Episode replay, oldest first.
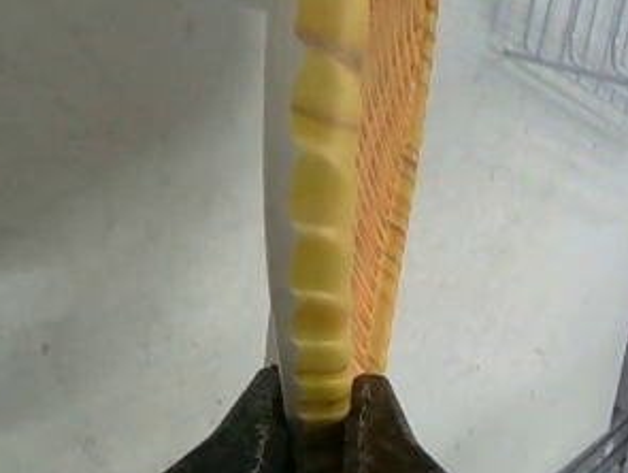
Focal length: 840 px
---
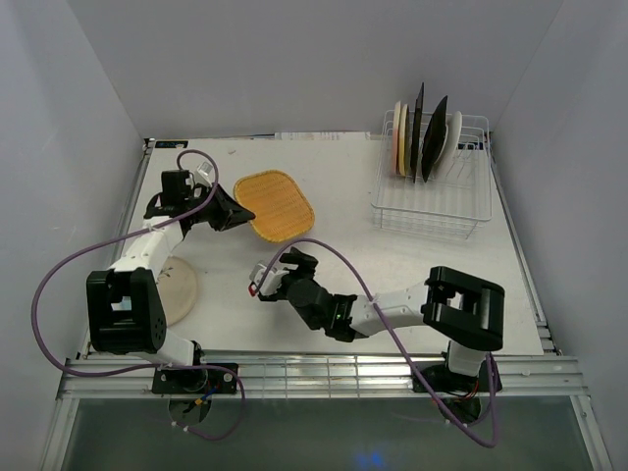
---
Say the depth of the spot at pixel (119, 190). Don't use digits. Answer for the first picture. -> Twenty-nine centimetres
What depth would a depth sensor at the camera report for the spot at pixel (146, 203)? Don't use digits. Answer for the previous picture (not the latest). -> Thirty centimetres
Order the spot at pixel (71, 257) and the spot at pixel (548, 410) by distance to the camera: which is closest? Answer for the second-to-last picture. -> The spot at pixel (71, 257)
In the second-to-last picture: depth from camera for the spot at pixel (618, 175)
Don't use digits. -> Sixty-nine centimetres
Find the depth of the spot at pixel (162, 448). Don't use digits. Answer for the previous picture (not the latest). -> Thirty-three centimetres
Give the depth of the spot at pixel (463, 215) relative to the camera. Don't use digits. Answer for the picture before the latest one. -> Forty-nine centimetres
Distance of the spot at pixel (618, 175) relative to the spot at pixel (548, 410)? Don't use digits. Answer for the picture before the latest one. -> Twenty centimetres
